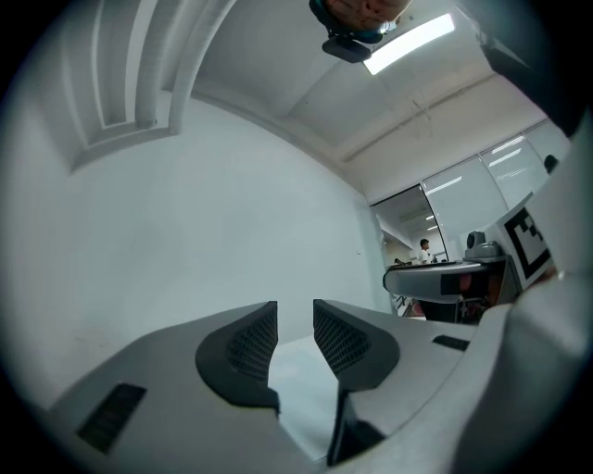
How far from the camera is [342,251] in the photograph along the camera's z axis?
1247mm

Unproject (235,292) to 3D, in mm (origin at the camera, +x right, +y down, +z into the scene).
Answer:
(-281, 268, 597)

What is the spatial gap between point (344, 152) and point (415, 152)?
46.04 inches

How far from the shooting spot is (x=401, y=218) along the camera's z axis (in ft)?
13.469

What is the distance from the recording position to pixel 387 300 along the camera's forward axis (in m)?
1.651

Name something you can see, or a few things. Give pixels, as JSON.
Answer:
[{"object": "distant counter", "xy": [445, 273]}]

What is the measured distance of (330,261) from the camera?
109.6 centimetres

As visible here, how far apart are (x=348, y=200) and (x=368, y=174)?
95.7cm

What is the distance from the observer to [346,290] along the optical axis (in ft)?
3.713

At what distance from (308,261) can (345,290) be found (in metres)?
0.481

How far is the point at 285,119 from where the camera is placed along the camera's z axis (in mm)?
1519

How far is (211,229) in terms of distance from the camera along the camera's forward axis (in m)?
0.604

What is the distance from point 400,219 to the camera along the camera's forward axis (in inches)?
161.26

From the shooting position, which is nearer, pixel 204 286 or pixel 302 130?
pixel 204 286

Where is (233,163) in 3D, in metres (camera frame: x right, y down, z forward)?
(-0.384, -0.444, 0.771)

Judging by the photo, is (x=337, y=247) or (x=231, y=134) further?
(x=337, y=247)

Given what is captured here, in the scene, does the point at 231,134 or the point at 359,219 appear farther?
the point at 359,219

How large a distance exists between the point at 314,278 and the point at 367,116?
2346 mm
